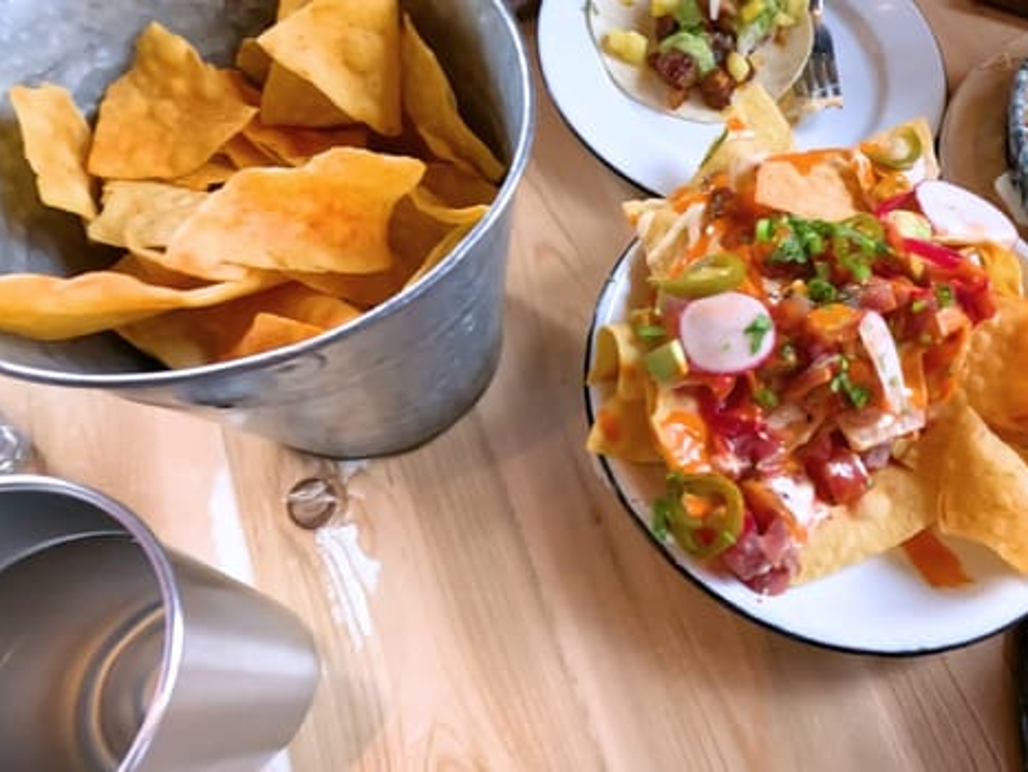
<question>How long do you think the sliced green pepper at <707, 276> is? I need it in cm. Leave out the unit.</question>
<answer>3.3</answer>
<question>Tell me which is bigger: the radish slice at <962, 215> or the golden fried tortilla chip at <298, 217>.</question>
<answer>golden fried tortilla chip</answer>
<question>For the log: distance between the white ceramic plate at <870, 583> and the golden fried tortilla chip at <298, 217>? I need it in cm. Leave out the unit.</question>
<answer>23.5</answer>
